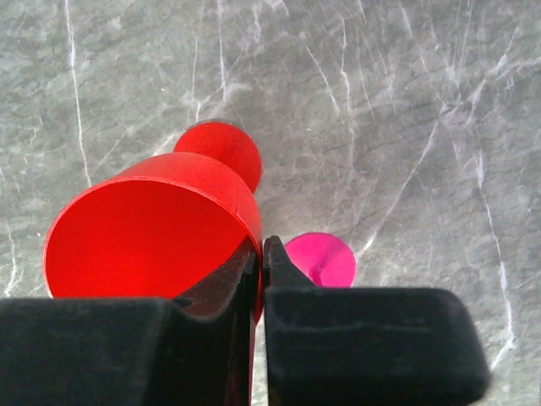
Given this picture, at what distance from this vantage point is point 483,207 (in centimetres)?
29.1

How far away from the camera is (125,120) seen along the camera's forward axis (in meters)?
0.268

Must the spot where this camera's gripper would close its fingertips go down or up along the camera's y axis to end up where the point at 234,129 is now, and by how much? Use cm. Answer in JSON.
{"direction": "up", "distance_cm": 7.4}

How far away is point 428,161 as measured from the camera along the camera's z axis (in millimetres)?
278

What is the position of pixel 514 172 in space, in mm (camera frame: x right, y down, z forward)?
(203, -24, 282)

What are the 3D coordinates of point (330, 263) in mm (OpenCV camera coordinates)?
(48, 57, 300)

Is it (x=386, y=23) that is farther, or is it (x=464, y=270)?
(x=464, y=270)

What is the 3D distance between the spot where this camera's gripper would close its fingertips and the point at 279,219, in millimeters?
144

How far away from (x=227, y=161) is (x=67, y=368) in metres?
0.244

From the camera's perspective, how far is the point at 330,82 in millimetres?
260

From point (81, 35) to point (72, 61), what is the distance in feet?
0.070

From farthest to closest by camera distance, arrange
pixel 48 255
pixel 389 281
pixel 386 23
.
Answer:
pixel 389 281, pixel 386 23, pixel 48 255

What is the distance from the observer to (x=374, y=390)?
0.029 metres

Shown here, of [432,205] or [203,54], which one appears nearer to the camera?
[203,54]

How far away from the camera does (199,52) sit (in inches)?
9.98

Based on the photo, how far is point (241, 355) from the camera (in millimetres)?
90

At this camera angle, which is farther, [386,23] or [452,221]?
[452,221]

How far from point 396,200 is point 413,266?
68mm

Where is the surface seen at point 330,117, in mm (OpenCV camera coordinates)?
(43, -67, 268)

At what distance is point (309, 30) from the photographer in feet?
0.817

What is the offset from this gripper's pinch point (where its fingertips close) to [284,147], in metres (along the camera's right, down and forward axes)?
(0.009, -0.061, 0.126)

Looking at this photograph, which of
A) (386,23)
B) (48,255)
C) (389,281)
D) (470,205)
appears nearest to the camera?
(48,255)

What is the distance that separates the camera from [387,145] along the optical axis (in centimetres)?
27.5

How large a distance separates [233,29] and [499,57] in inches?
8.10

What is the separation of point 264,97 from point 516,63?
198 mm

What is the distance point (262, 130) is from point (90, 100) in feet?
0.459

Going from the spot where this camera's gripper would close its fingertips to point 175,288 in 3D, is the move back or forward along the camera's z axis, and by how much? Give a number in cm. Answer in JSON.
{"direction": "forward", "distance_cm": 2.5}
